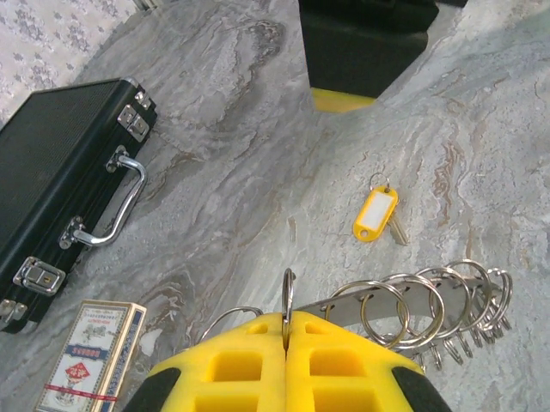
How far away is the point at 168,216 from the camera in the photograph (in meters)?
0.341

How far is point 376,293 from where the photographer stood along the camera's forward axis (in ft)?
0.420

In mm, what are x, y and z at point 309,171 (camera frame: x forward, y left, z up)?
(309, -28, 32)

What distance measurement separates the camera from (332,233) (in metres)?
0.267

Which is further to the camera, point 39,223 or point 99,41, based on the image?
point 99,41

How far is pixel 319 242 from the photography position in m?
0.267

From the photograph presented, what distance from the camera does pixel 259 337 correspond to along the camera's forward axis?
0.076 metres

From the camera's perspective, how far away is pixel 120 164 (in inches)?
14.73

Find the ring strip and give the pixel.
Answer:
(413, 301)

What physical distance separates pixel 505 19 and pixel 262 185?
0.287m

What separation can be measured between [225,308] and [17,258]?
198mm

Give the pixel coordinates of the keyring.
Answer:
(287, 287)

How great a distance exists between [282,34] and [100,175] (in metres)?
0.293

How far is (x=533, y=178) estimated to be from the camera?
0.768 ft

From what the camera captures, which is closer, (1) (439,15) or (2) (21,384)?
(2) (21,384)

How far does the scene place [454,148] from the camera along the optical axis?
0.269 metres

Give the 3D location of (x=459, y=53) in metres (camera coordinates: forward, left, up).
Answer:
(0.322, -0.174, 0.148)

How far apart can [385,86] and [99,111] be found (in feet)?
1.096

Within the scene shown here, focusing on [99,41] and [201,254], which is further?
[99,41]

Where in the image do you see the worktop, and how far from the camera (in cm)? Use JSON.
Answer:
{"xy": [259, 172], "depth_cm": 33.0}
